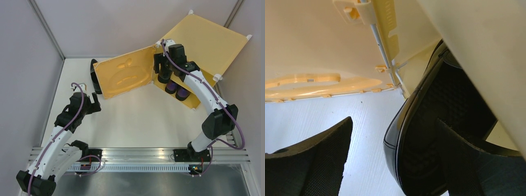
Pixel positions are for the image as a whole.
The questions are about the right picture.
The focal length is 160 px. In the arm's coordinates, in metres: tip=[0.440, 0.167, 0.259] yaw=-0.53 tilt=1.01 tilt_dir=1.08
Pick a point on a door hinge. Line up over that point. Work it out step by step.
Door hinge: pixel (382, 49)
Going straight down, the gripper lands at: (400, 121)
Gap right in the picture ≈ -0.008 m
Gap up in the picture ≈ 0.067 m
Picture right, in the arm's axes = (cos(yaw), sin(yaw)) = (cos(-0.53), sin(-0.53)) = (0.863, -0.506)
Picture up, in the arm's axes = (-sin(yaw), cos(yaw)) = (0.506, 0.863)
Move = gap right × picture right + gap up × picture up = -0.008 × (0.863, -0.506) + 0.067 × (0.506, 0.863) = (0.027, 0.062) m
Target = tip + move = (0.440, 0.167) + (0.027, 0.062) = (0.467, 0.229) m
Length of the move = √(0.027² + 0.062²) = 0.068 m
Lined up already (within 0.02 m)? 0.068 ≥ 0.02, so no
